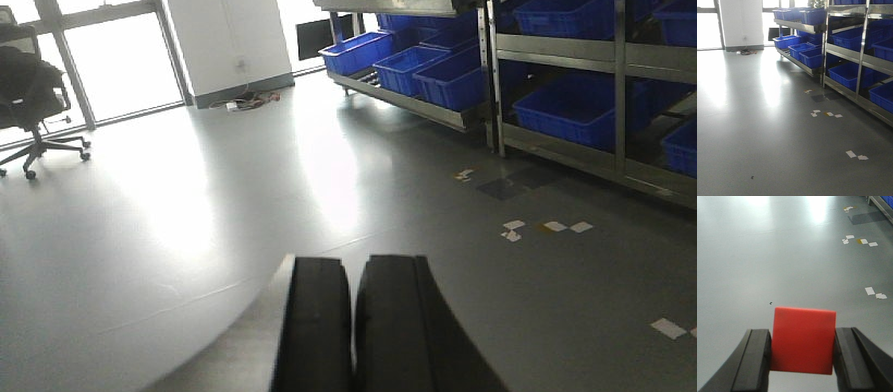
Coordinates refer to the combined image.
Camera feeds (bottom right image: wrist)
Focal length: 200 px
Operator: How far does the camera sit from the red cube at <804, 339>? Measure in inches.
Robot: 4.4 in
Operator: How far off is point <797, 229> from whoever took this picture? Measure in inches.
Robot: 75.9 in
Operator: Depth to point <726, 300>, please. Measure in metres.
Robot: 1.445 m
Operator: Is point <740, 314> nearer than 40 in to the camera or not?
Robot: No
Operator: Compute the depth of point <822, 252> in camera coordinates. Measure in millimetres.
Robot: 1671 mm
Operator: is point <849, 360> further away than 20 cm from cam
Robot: No
